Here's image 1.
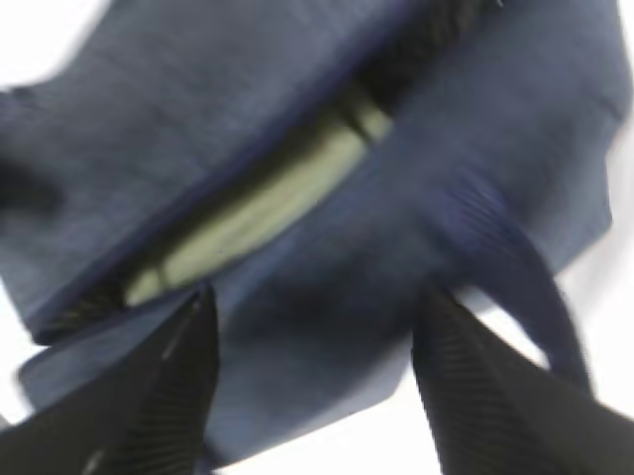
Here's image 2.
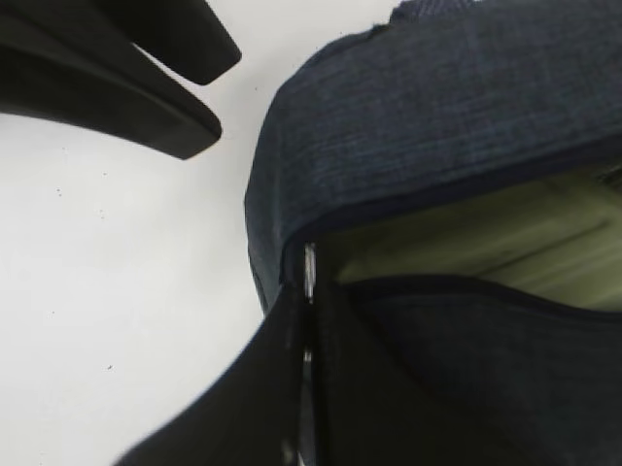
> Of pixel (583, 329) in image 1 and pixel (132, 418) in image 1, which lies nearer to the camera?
The nearer one is pixel (132, 418) in image 1.
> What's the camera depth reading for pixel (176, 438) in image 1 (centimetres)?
Roughly 8.9 centimeters.
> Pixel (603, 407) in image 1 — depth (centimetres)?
It's 7.2 centimeters away.
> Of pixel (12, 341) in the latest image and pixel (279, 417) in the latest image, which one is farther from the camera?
My answer is pixel (12, 341) in the latest image.
